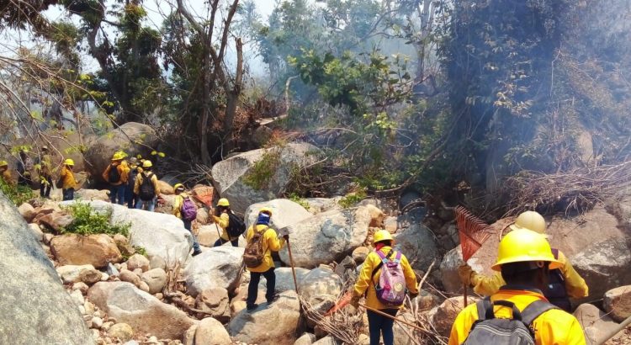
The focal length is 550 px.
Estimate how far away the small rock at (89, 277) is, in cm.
698.4
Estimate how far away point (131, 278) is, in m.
7.30
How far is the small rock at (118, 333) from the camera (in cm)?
611.7
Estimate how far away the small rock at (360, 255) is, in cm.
868.0
